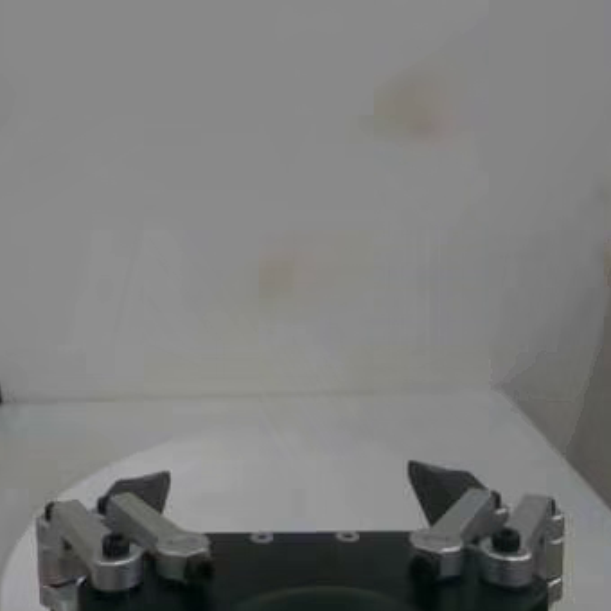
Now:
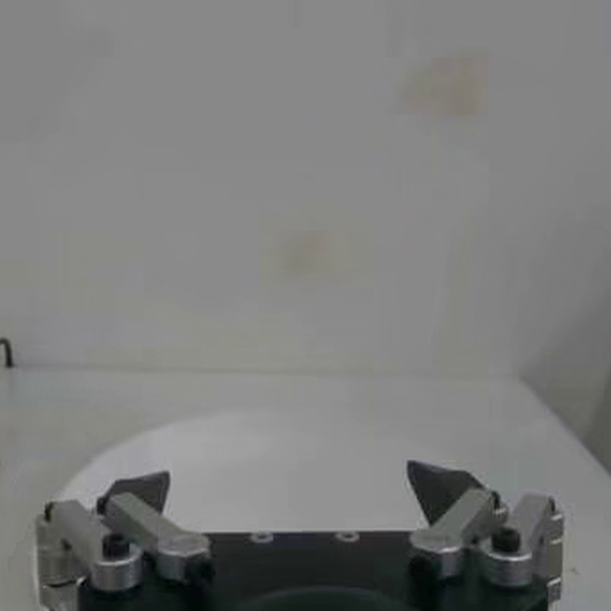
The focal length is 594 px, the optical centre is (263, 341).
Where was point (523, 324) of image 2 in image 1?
[499, 334]
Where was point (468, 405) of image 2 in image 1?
[446, 417]
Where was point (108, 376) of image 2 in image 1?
[94, 407]
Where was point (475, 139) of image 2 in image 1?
[436, 157]
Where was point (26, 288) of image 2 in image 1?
[10, 325]
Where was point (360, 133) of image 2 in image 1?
[324, 158]
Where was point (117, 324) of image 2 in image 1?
[101, 355]
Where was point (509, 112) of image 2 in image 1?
[467, 129]
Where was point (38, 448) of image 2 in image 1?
[21, 480]
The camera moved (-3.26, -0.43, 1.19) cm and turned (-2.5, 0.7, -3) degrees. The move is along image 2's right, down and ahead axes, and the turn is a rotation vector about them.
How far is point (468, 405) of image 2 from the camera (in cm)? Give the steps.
Same point in image 1: (446, 417)
Lens distortion: small
Corrected for the turn = (446, 417) rotated by (2.5, -0.7, 3) degrees = (434, 400)
Parallax in x = 434 - 468 = -34 px
Pixels from centre = 434 - 263 = 171 px
Depth = (focal length * move right - pixels from centre * move ahead) / parallax = (594 * (-3.26) - 171 * 1.19) / (-34) = (-1936.44 - 203.49) / (-34) = -2139.93 / (-34) = 62.9 cm
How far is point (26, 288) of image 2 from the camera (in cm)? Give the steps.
Same point in image 1: (10, 325)
Lens distortion: small
Corrected for the turn = (10, 325) rotated by (2.5, -0.7, 3) degrees = (3, 285)
Parallax in x = 3 - 26 = -23 px
Pixels from centre = 3 - 263 = -260 px
Depth = (focal length * move right - pixels from centre * move ahead) / parallax = (594 * (-3.26) - (-260) * 1.19) / (-23) = (-1936.44 - (-309.4)) / (-23) = -1627.04 / (-23) = 70.7 cm
